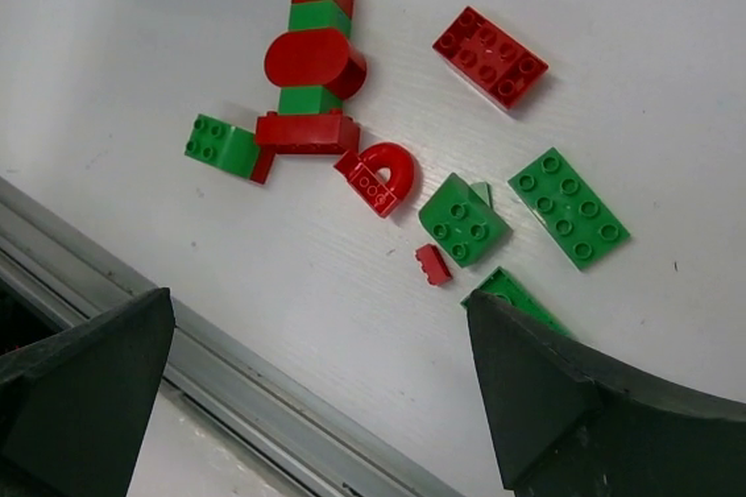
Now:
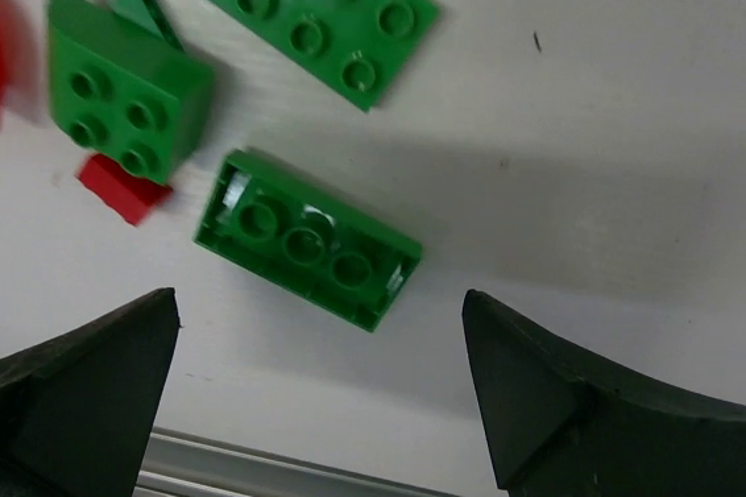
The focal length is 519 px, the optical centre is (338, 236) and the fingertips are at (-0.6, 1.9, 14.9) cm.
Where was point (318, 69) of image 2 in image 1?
[563, 241]
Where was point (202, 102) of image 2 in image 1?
[496, 238]
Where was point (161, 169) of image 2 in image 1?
[467, 260]
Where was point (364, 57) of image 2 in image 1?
[588, 243]
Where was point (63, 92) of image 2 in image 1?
[438, 211]
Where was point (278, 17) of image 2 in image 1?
[553, 214]
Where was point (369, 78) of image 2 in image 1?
[587, 253]
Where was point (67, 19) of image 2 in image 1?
[456, 183]
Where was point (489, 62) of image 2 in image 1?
[649, 268]
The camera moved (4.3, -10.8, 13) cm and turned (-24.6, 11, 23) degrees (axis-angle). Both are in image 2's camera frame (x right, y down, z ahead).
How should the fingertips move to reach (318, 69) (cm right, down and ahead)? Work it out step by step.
In image 1: (563, 241)
Lens distortion: small
Without the rotation = (563, 241) rotated by (24.6, -11, -23) degrees = (411, -61)
Shift in y = -61 - 69 = -130 px
Pixels from centre = -61 - 236 = -297 px
Depth = (focal length * move down - pixels from centre * move ahead) / shift = (519 * (-10.8) - (-297) * 13) / (-130) = (-5605.2 - (-3861)) / (-130) = -1744.2 / (-130) = 13.4 cm
Right of the camera = (x - centre x) * depth / focal length = (318 - 338) * 13.4 / 519 = -0.5 cm
Down from the camera = (y - centre y) * depth / focal length = (69 - 236) * 13.4 / 519 = -4.3 cm
From the fingertips = (right, down, depth) - fingertips = (-0.5, -4.3, 13.4) - (-0.6, 1.9, 14.9) = (0.1, -6.2, -1.5) cm
Is that point where the fingertips would close? no
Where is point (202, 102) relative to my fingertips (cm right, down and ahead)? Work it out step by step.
In image 1: (496, 238)
Lens distortion: small
Without the rotation = (496, 238) rotated by (24.6, -11, -23) degrees = (345, -39)
Shift in x = 345 - 202 = 143 px
Pixels from centre = 345 - 338 = 7 px
Depth = (focal length * move right - pixels from centre * move ahead) / shift = (519 * 4.3 - 7 * 13) / 143 = (2231.7 - 91) / 143 = 2140.7 / 143 = 15.0 cm
Right of the camera = (x - centre x) * depth / focal length = (202 - 338) * 15.0 / 519 = -3.9 cm
Down from the camera = (y - centre y) * depth / focal length = (102 - 236) * 15.0 / 519 = -3.9 cm
From the fingertips = (right, down, depth) - fingertips = (-3.9, -3.9, 15.0) - (-0.6, 1.9, 14.9) = (-3.3, -5.8, 0.1) cm
Is that point where the fingertips would close? no
